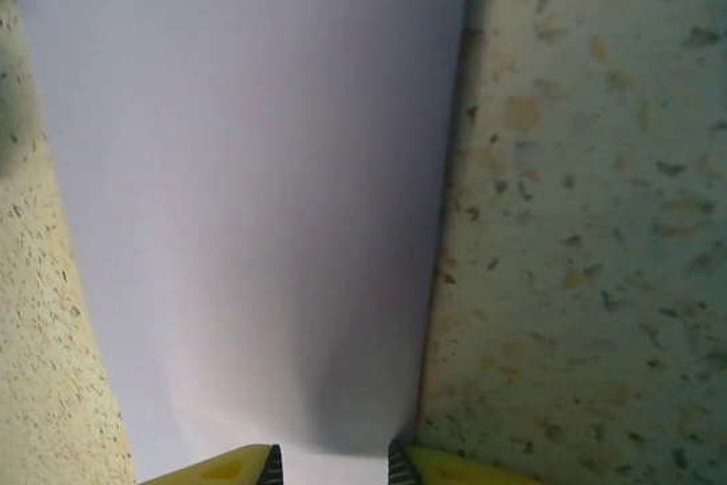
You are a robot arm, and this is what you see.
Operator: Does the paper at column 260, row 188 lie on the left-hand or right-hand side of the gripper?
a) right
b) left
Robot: b
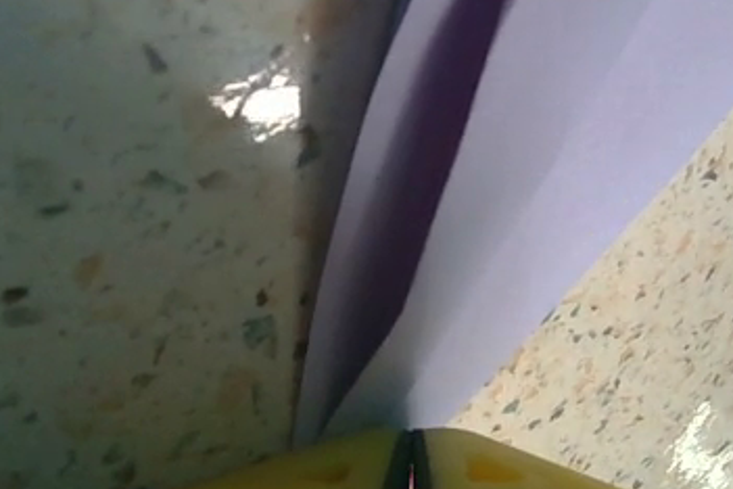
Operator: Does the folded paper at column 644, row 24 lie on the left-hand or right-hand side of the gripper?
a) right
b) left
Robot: a
